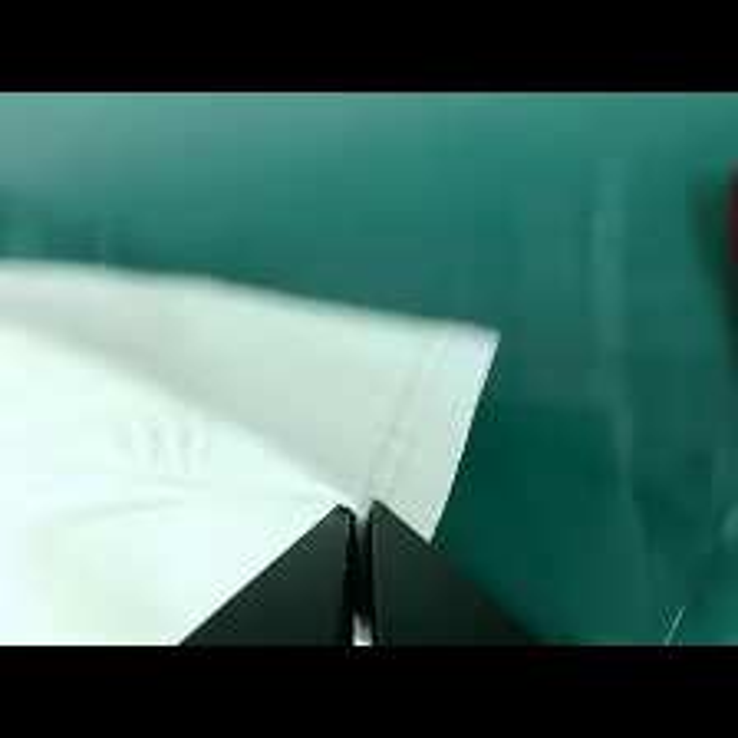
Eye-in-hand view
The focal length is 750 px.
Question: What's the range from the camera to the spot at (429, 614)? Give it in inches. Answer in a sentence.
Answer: The spot at (429, 614) sits about 4.5 inches away.

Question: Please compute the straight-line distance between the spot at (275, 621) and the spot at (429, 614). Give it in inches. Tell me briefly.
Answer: 0.9 inches or so.

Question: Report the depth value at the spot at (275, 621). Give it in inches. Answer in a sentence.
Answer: Its depth is about 4.3 inches.

